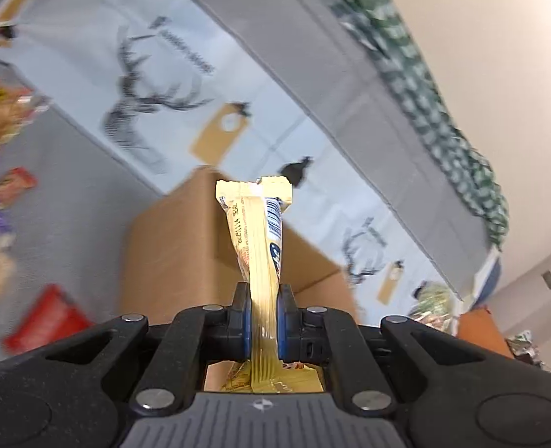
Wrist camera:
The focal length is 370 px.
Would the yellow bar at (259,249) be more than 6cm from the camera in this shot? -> yes
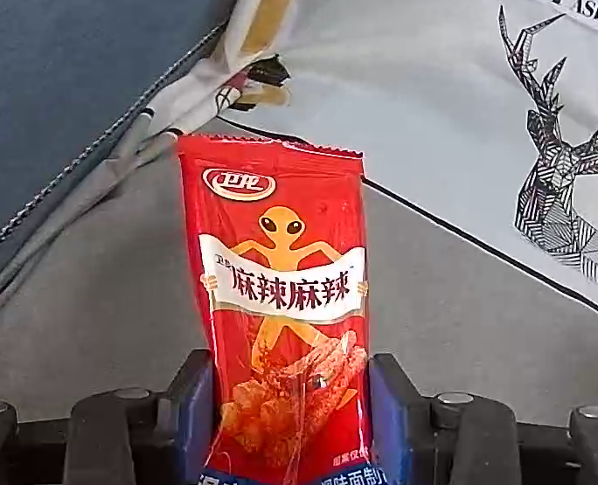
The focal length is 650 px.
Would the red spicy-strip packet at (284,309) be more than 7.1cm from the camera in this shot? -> yes
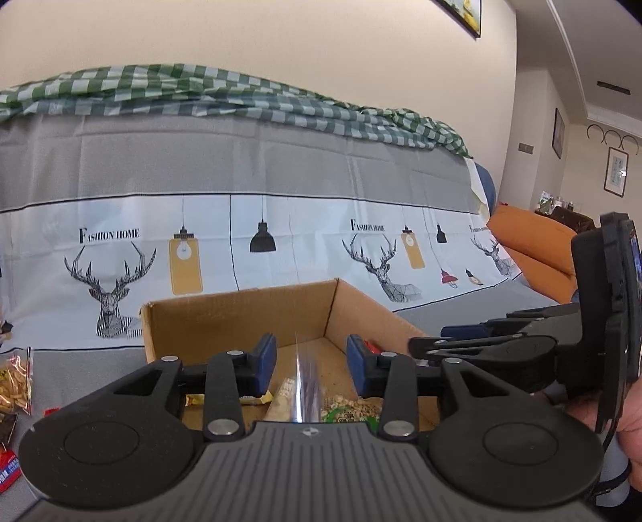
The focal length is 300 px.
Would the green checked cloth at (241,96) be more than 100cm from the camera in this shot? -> no
